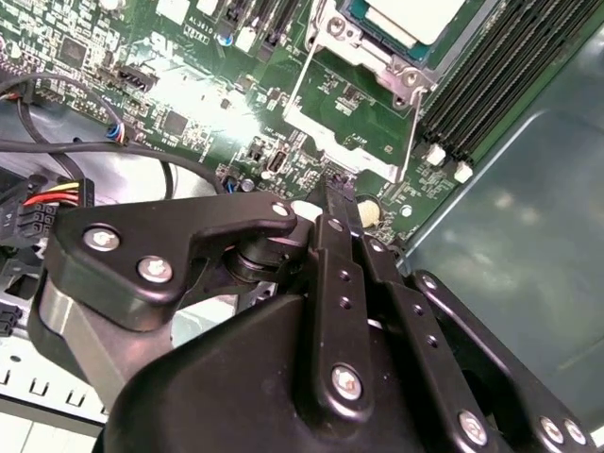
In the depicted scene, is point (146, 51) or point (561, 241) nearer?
point (561, 241)

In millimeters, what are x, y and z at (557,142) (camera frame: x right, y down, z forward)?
(125, -40, 180)

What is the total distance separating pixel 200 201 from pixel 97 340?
1.75 inches

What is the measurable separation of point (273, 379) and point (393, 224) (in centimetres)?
19.2

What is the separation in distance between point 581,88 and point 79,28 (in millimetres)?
249

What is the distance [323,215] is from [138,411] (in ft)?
0.284

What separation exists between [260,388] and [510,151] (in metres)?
0.202

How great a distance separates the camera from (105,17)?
180 millimetres

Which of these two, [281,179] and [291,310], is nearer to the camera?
[291,310]

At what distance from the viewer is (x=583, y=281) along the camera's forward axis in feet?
0.455

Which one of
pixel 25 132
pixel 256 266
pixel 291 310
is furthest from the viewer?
pixel 25 132

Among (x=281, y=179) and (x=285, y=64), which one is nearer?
(x=285, y=64)

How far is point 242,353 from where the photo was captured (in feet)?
0.220

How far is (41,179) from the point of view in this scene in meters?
0.236

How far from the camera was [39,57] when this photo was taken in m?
0.188

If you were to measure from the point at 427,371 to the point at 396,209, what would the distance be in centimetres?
17.2

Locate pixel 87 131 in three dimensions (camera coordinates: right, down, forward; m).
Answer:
(-0.127, -0.055, 0.220)

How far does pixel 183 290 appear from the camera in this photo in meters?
0.072

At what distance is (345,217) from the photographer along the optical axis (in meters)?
0.138

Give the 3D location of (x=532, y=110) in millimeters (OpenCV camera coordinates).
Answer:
(127, -62, 202)

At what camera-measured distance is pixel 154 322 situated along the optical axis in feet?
0.228

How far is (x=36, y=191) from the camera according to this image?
0.175 m

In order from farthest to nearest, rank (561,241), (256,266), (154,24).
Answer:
(154,24), (561,241), (256,266)
